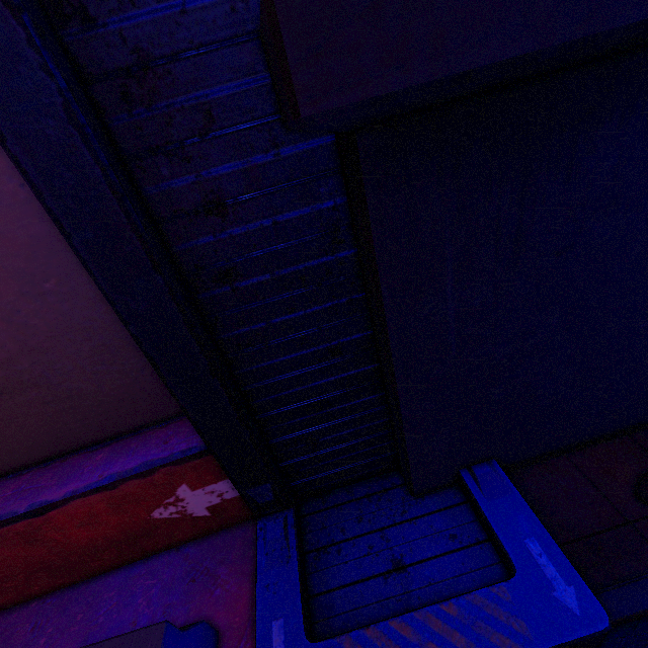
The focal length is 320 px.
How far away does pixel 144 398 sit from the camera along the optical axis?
3268mm

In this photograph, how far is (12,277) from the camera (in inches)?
98.1

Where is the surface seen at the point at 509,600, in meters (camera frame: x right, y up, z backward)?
(1.37, -2.04, -2.39)

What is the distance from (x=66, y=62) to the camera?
1.52 meters

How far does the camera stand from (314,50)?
47.5 inches

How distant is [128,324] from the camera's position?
206cm

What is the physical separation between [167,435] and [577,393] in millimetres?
3953

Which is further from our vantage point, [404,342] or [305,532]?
[305,532]

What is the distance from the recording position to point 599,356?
2775mm

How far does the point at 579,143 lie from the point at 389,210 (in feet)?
3.74

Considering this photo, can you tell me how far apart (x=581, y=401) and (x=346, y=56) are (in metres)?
3.44

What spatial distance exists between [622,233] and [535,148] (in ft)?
3.25

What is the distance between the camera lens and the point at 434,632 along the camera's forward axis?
2.34m

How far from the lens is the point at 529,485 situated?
127 inches

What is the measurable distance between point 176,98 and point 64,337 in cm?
224

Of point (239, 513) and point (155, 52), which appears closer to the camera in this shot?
point (155, 52)

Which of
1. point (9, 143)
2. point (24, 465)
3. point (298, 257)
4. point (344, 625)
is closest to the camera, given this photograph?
point (9, 143)

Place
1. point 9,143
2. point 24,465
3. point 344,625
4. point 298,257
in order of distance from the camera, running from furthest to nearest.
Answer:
point 24,465
point 344,625
point 298,257
point 9,143

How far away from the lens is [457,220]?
1937mm

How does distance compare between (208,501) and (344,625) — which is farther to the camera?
(208,501)

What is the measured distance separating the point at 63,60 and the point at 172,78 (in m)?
0.46

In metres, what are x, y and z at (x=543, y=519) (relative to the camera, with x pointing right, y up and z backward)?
(2.00, -1.79, -2.96)

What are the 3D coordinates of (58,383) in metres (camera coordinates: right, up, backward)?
(-2.45, -0.55, -2.99)
